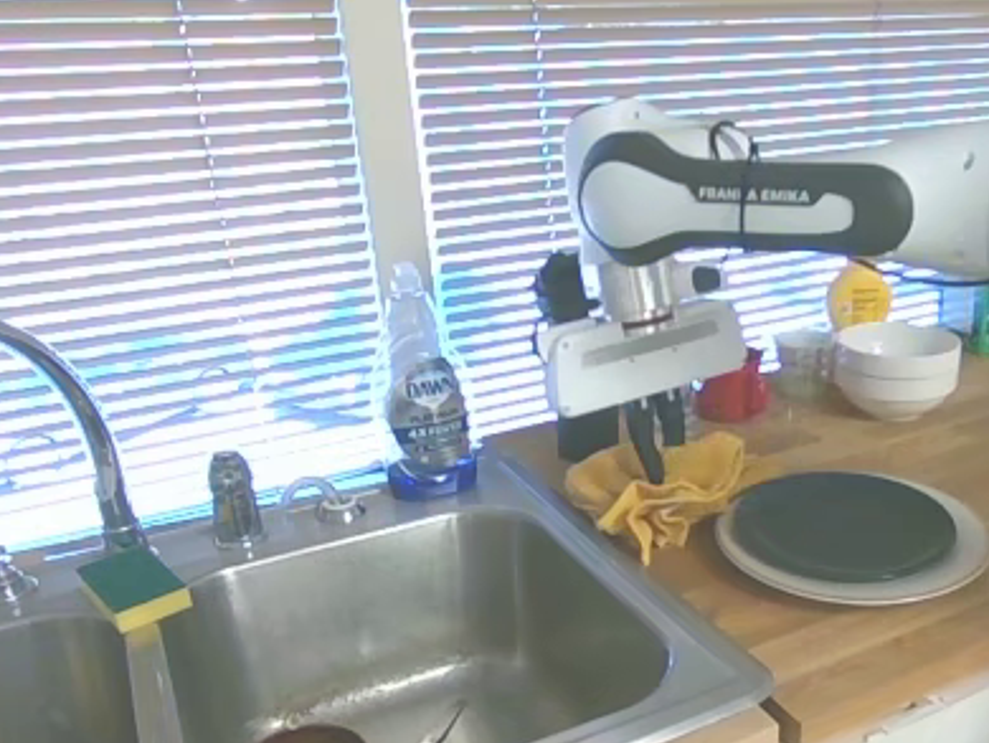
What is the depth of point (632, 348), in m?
0.911
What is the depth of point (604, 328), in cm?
89.2
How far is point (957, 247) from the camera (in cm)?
68.2
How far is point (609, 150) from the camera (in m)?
0.741
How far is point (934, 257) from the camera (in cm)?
69.3
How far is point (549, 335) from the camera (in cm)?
88.5
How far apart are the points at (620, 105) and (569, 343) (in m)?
0.202
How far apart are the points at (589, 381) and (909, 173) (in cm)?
34.0
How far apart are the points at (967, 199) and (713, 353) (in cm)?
32.6
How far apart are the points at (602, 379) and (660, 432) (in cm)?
9.0
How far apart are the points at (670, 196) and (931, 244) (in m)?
0.186
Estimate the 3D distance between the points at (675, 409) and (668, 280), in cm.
12.7
